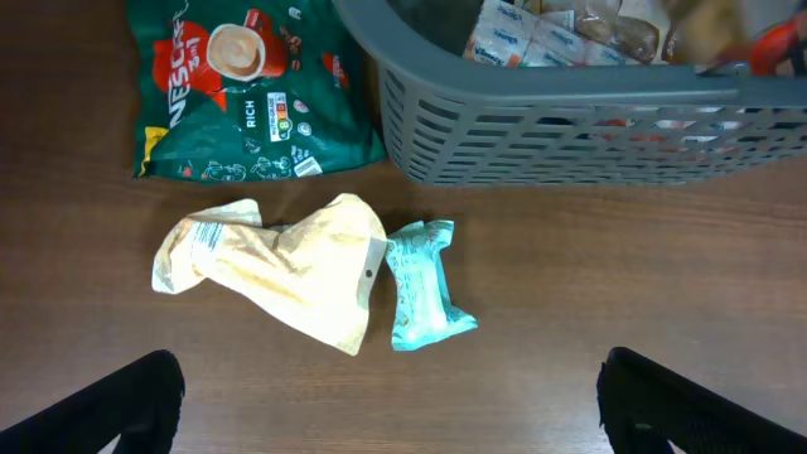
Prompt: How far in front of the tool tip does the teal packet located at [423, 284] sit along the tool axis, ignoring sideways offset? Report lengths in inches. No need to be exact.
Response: about 10in

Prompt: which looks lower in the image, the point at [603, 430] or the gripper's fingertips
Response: the point at [603, 430]

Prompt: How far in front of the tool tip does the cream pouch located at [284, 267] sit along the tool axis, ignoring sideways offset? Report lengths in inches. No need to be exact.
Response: about 10in

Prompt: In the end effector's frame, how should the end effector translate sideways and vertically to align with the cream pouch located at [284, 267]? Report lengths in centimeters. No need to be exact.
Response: 11cm to the left / 13cm down

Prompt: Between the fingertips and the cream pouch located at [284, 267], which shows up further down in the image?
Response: the fingertips

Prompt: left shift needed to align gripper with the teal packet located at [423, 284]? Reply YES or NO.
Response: NO

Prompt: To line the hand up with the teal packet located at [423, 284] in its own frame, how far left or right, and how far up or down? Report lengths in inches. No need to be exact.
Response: 1in to the right / 6in down

